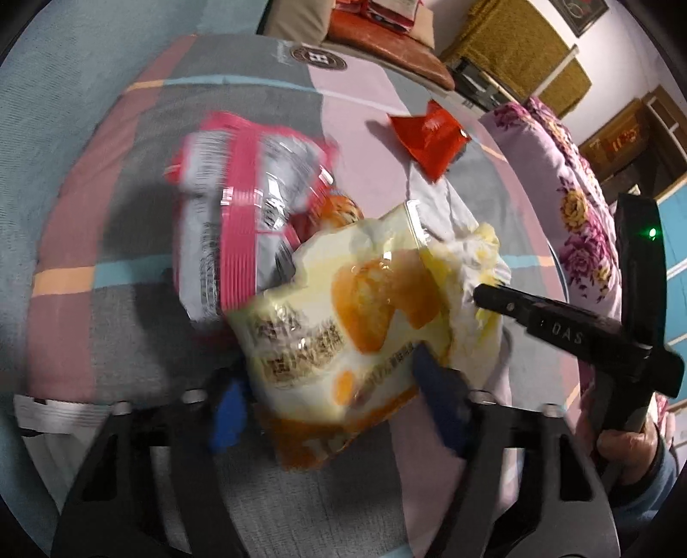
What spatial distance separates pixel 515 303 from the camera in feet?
0.506

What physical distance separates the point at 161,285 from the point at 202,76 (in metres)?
0.218

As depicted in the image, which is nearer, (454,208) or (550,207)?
(454,208)

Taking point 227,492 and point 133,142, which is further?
point 133,142

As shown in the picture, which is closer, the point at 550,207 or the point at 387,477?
the point at 387,477

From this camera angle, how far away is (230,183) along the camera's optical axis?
0.277 feet

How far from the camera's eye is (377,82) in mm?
292

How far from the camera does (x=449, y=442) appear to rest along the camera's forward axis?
66 mm

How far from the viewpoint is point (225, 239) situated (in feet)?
0.279

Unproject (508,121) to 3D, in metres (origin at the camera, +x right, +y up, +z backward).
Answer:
(0.575, 0.526, -0.621)

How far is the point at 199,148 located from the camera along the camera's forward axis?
0.260 feet

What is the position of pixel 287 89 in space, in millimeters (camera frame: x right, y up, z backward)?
(-48, 188, -209)

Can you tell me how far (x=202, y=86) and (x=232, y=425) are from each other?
0.856ft

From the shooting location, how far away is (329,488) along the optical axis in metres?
0.107

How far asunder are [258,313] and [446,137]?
0.811 ft

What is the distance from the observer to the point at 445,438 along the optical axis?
6.9 cm

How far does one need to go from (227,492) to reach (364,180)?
0.224m
